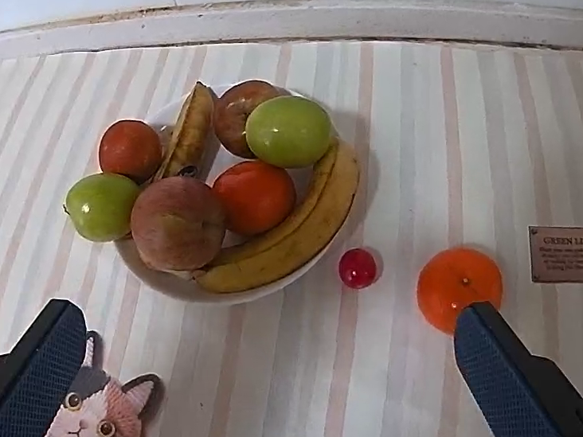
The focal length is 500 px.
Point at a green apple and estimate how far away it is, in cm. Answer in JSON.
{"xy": [287, 130], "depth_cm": 35.4}
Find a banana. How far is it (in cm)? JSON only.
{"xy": [326, 205], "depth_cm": 35.0}
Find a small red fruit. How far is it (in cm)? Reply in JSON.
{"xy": [358, 267], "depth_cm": 36.1}
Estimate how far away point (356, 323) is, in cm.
35.9
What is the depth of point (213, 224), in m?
0.339
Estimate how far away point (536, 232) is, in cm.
36.6
